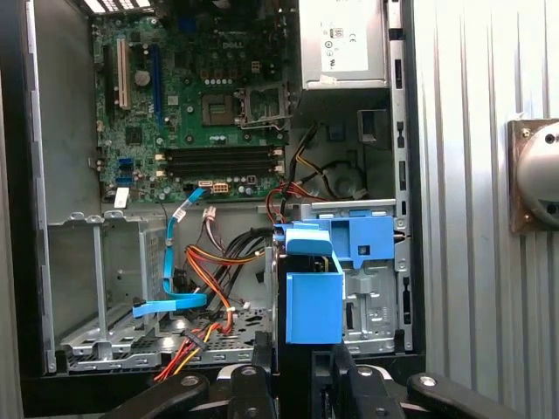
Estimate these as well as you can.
the spot at pixel (383,225) camera range: 0.31 m
closer: the spot at pixel (389,33) or the spot at pixel (246,112): the spot at pixel (389,33)
camera depth of the spot at pixel (244,137): 0.45 m
distance the spot at pixel (246,112) to the spot at pixel (185,133): 0.08 m
camera range to the spot at pixel (524,227): 0.48 m
depth reading for the spot at pixel (185,133): 0.45 m
depth at the spot at pixel (117,182): 0.44 m
3D distance between the spot at pixel (383,225) and the spot at pixel (389,33): 0.17 m
